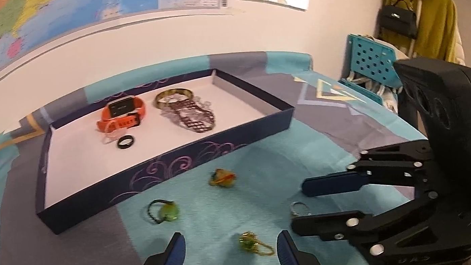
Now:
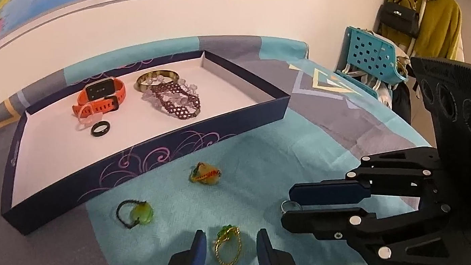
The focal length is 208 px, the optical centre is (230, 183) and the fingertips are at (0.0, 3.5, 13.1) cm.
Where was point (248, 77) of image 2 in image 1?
[256, 92]
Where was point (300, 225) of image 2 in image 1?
[307, 228]
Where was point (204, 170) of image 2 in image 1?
[221, 175]
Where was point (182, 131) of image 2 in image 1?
[201, 142]
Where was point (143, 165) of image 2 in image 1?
[169, 172]
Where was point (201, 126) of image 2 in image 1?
[217, 138]
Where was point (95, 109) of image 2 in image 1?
[119, 124]
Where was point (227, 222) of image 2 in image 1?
[244, 219]
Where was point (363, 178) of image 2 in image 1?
[362, 170]
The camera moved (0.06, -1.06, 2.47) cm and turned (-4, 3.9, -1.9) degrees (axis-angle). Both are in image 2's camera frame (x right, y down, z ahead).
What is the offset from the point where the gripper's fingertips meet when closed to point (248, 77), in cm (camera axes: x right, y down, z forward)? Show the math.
In image 1: (256, 92)
Lens distortion: too large to triangulate
Depth ≈ 24.8 cm
Right of the camera ≈ 2.4 cm
Down from the camera ≈ -13.9 cm
Offset = (right, down, depth) − fingertips = (2.4, -13.9, 24.8) − (0.0, 3.5, 13.1) = (2.4, -17.4, 11.7) cm
Between the fingers? no
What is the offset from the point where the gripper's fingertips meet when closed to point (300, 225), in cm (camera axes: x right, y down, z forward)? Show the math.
In image 1: (307, 228)
Lens distortion: small
Without the rotation = (307, 228) rotated by (4, -3.9, 1.9) degrees = (289, 214)
Disparity in x = 289 − 300 = -11 px
Pixels from centre = 289 − 230 = 59 px
Depth = (focal length × move right − pixels from centre × move ahead) ÷ disparity = (208 × 0.06 − 59 × 2.47) ÷ (-11) = (12.48 − 145.73) ÷ (-11) = -133.25 ÷ (-11) = 12.1 cm
Right of the camera ≈ 4.4 cm
Down from the camera ≈ 2.6 cm
Offset = (right, down, depth) − fingertips = (4.4, 2.6, 12.1) − (0.0, 3.5, 13.1) = (4.4, -0.9, -1.0) cm
Between the fingers? maybe
